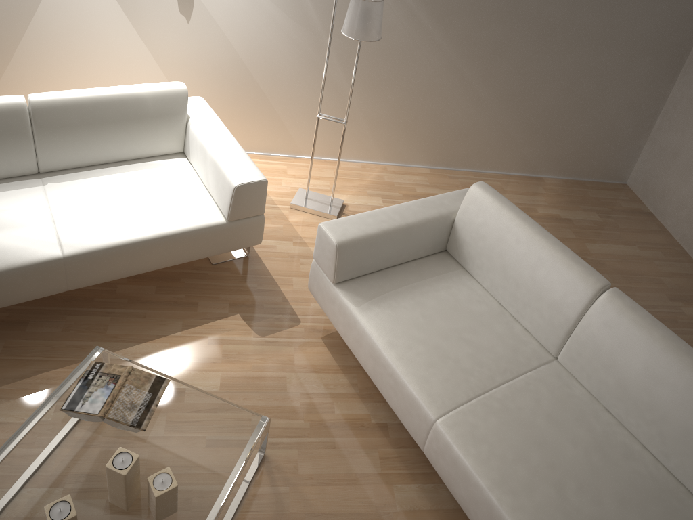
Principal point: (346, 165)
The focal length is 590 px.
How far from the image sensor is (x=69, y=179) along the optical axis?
2.76m

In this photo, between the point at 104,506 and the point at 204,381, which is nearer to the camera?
the point at 104,506

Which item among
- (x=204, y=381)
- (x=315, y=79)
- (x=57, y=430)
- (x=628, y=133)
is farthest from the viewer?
(x=628, y=133)

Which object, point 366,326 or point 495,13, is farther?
point 495,13

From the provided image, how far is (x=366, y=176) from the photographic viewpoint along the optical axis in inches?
156

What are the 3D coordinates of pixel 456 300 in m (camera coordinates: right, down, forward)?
(0.46, 0.57, 2.49)

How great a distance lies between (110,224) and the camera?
8.37 feet

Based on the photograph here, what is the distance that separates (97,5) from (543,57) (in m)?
2.72

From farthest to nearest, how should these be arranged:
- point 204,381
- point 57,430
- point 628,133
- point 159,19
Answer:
point 628,133 → point 159,19 → point 204,381 → point 57,430

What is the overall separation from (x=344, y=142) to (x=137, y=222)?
172 centimetres

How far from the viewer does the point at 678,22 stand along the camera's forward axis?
3779 mm

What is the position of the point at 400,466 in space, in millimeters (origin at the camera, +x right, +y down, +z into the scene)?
(207, 1144, 2248)

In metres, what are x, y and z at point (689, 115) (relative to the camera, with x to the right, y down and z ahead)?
(2.24, -0.32, 3.86)

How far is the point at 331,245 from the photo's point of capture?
2.42 meters

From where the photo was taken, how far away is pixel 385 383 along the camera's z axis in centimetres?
223

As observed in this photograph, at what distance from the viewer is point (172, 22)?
3437mm

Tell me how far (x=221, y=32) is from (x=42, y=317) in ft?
5.96

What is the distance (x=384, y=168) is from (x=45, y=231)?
2.23 metres

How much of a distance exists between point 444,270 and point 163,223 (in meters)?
1.27

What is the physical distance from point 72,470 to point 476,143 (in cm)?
308

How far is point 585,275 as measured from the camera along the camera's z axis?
2231 millimetres

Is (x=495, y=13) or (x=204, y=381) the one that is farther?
(x=495, y=13)

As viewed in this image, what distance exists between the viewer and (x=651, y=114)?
13.6 feet
